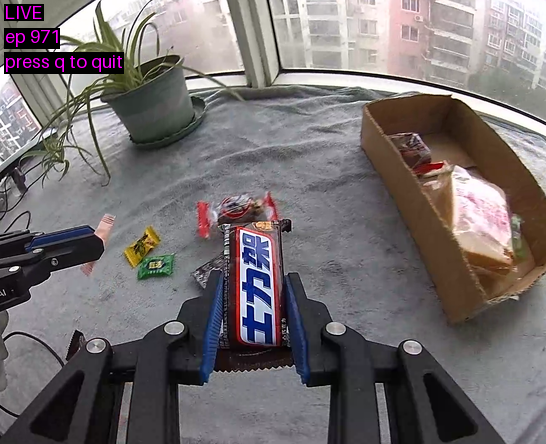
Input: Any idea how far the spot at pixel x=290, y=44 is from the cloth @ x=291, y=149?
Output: 9.2 inches
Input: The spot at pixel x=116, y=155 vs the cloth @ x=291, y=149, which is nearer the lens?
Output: The cloth @ x=291, y=149
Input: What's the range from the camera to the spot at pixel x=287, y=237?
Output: 10.0 inches
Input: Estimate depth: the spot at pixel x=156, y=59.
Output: 14.6 inches
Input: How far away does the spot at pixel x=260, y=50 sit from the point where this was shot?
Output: 14.6 inches
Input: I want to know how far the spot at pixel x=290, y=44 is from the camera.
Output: 15.2 inches
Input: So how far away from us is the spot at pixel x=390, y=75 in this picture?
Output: 14.9 inches
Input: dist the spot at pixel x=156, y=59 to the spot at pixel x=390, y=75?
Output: 16.9 inches
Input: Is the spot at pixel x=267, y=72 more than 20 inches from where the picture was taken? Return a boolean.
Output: False
